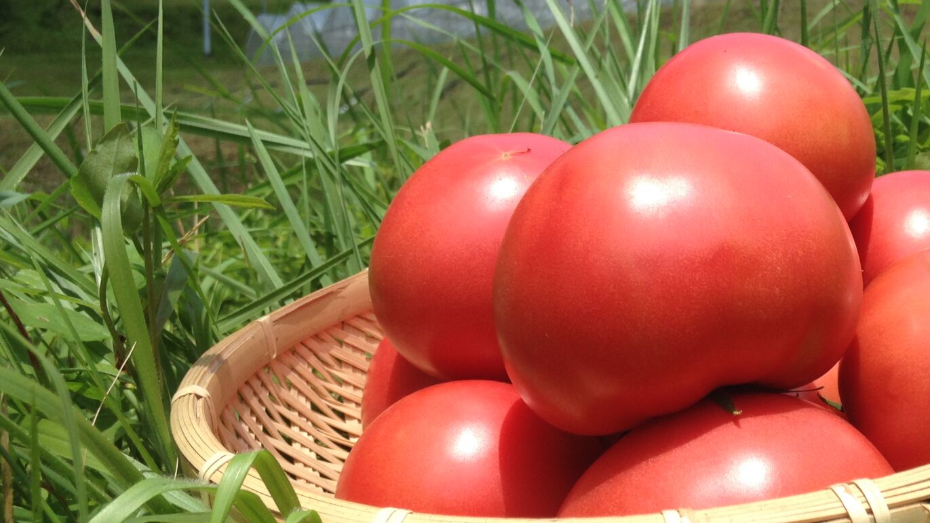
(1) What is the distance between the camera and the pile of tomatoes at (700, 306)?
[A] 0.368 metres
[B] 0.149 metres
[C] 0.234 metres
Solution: [A]
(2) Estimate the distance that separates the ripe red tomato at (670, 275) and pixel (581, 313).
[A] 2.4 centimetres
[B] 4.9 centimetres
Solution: [A]
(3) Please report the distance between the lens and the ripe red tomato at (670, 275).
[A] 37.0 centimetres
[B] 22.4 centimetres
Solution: [A]
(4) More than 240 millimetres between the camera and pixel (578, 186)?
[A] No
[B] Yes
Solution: [B]
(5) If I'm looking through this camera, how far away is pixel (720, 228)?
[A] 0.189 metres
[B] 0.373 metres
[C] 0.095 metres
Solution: [B]
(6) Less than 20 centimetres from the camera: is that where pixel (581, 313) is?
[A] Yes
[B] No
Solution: [B]
